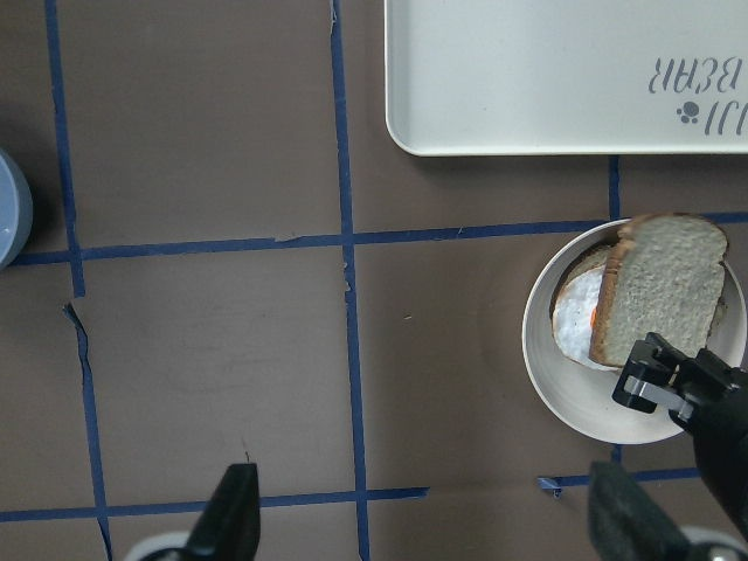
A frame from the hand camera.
(1) Tell me the horizontal and vertical moves to align the end effector with the bread at <663, 277>. Roughly is fine. Don't use digits.
Solution: Right twenty-two centimetres, up three centimetres
(2) left/right distance from the fingertips to the fried egg
Roughly is fine. Don't use digits.
Solution: Right sixteen centimetres
(3) Along the approach direction, how far must the gripper still advance to reach the fried egg? Roughly is fine. Don't use digits.
Solution: Thirty-one centimetres
(4) Robot, how far forward along the gripper's axis is the bread at <663, 277> from your fingertips? Roughly is fine. Don't use digits.
Solution: Thirty centimetres
